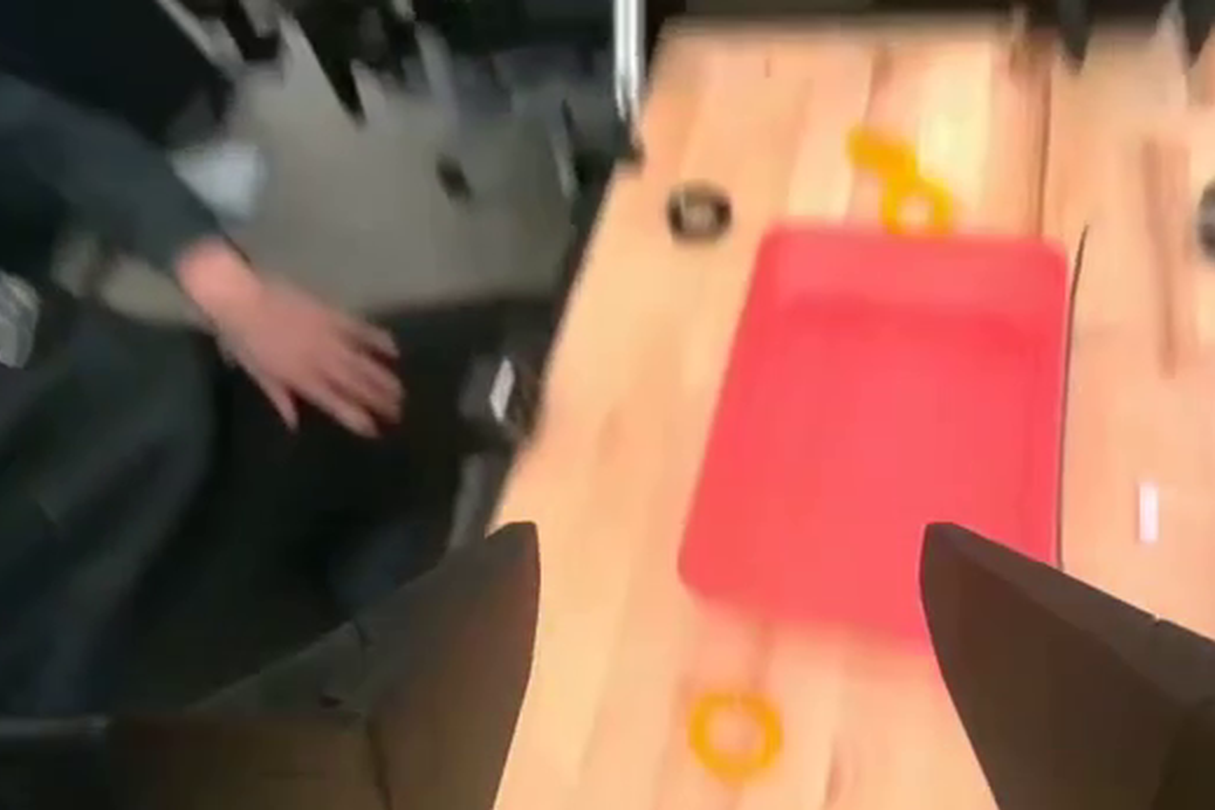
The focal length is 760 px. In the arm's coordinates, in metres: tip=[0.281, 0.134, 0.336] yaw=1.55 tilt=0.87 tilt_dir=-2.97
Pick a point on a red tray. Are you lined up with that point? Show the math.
Red tray: pixel (888, 422)
Going straight down, the gripper lands at: (822, 753)
Offset right in the picture ≈ 0.060 m
Offset up in the picture ≈ 0.197 m
Picture right, in the arm's axes = (cos(yaw), sin(yaw)) = (cos(1.55), sin(1.55)) = (0.021, 1.000)
Picture up, in the arm's axes = (-sin(yaw), cos(yaw)) = (-1.000, 0.021)
Move = offset right · picture right + offset up · picture up = 0.060 · (0.021, 1.000) + 0.197 · (-1.000, 0.021) = (-0.196, 0.064) m
Goal = tip + move = (0.281, 0.134) + (-0.196, 0.064) = (0.085, 0.198) m
Distance to move = √((-0.196)² + 0.064²) = 0.206 m
Lined up (within 0.02 m)? 0.206 ≥ 0.02, so no
